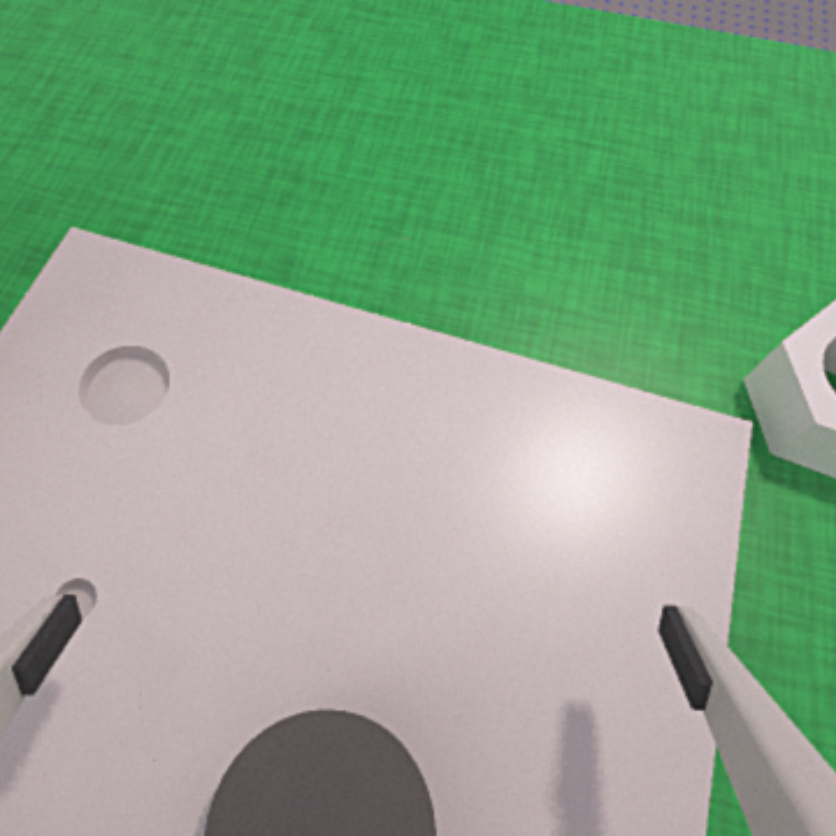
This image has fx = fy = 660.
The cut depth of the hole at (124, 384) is 0.5 centimeters.
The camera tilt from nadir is 24 deg.
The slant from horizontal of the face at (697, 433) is 0 deg.
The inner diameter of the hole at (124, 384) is 2.3 centimeters.
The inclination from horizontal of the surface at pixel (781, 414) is 90 deg.
